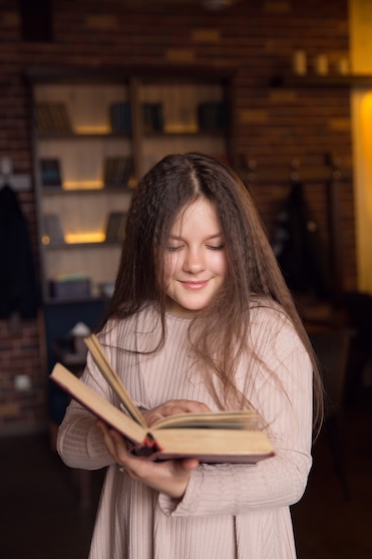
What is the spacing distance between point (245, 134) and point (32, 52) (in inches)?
65.9

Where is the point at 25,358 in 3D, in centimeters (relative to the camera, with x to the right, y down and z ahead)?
(-114, 56, 515)

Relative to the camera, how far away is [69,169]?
205 inches

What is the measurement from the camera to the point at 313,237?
5.42m

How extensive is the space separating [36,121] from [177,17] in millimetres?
1340

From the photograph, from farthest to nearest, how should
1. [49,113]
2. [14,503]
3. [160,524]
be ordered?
[49,113]
[14,503]
[160,524]

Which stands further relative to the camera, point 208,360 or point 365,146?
point 365,146

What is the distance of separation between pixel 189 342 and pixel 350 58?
5028 millimetres

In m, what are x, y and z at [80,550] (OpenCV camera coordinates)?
(-0.45, 1.17, 3.13)

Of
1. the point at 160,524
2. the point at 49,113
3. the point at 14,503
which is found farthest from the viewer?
the point at 49,113

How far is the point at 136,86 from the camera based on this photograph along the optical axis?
16.7 ft

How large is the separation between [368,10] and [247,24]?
1.02 metres

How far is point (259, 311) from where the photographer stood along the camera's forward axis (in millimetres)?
1211

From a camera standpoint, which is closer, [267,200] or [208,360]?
[208,360]

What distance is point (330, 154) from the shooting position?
5.72m

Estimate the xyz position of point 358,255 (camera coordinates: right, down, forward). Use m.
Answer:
(1.40, -0.20, 5.89)

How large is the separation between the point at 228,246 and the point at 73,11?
14.5 ft

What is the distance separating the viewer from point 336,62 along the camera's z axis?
571 centimetres

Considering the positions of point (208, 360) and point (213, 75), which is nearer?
point (208, 360)

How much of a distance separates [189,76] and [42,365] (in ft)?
7.57

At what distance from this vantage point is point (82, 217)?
5.23 m

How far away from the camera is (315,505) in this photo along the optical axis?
3.48 metres

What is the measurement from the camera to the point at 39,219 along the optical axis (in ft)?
16.0
